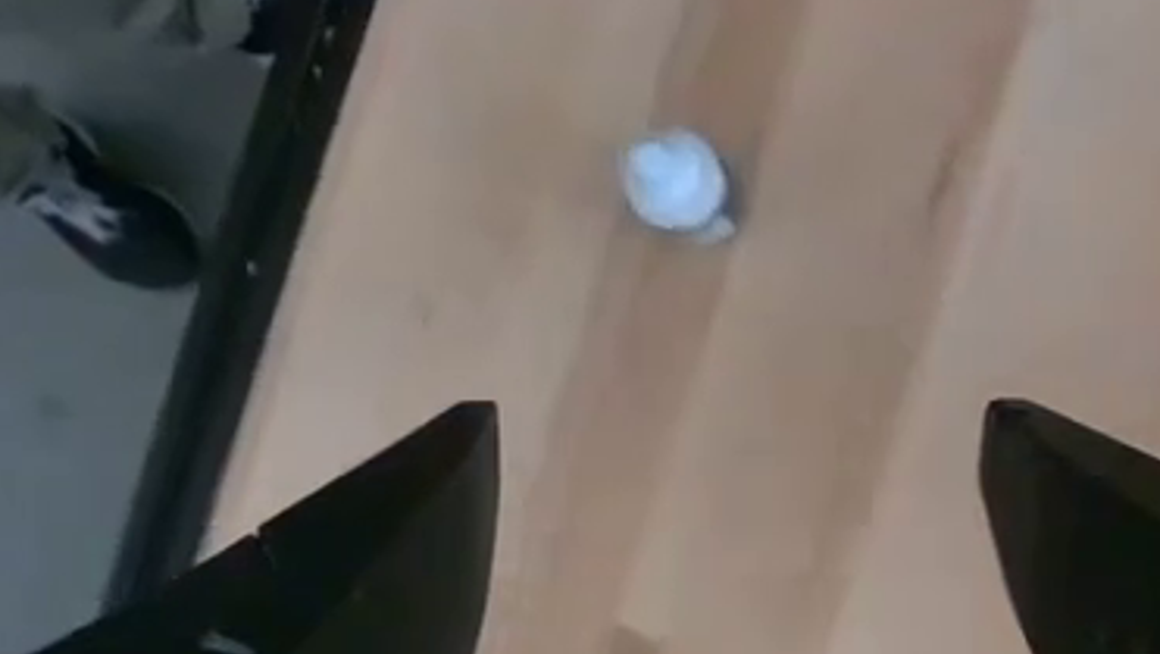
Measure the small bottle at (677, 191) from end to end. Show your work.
Actual span ≈ 1.8 cm
Opposite edges: (672, 129), (681, 232)
Span in pixels = √((681 - 672)² + (232 - 129)²) = 103 px
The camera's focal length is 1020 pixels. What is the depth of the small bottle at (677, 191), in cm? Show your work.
Depth = focal length × actual span / span in pixels = 1020 × 1.8 / 103 = 17.8 cm
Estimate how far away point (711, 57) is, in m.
0.22
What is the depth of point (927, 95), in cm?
20.9
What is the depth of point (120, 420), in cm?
100.6
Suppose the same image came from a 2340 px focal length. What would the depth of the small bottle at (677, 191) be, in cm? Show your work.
Depth = focal length × actual span / span in pixels = 2340 × 1.8 / 103 = 40.9 cm
